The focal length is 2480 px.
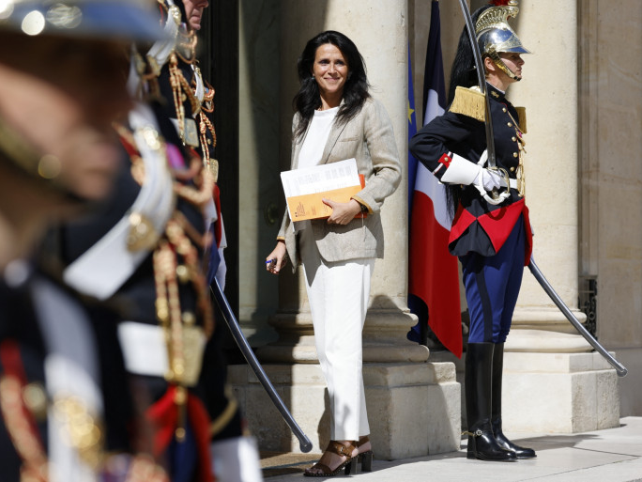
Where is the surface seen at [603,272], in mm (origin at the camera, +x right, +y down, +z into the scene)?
(2186, 247, 19233)

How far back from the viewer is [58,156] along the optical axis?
5.97ft

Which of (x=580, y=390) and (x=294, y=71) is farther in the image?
(x=580, y=390)

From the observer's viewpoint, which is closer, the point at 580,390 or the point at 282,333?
the point at 282,333

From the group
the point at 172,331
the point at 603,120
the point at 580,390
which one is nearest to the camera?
the point at 172,331

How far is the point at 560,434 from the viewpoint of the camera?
15015mm

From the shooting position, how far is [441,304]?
1416 cm

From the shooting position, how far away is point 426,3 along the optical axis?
15.8 meters

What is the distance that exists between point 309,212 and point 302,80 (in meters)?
0.88

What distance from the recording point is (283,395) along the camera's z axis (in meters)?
12.1

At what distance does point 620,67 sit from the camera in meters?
20.0

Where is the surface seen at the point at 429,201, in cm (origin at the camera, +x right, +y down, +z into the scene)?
(62, -22, 1411)

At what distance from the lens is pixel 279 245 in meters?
10.5

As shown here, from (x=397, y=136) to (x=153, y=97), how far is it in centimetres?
989

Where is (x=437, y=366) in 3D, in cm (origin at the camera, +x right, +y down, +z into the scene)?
(60, 64, 1264)

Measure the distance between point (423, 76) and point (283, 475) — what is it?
217 inches

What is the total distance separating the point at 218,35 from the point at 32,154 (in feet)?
39.2

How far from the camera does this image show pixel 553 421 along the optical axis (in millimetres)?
15140

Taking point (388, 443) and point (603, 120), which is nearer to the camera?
point (388, 443)

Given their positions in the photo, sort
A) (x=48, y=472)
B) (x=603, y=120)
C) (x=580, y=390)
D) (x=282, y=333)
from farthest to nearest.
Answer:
(x=603, y=120)
(x=580, y=390)
(x=282, y=333)
(x=48, y=472)

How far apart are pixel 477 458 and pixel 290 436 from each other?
987 mm

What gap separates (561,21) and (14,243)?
572 inches

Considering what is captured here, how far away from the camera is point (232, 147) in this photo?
13.8 m
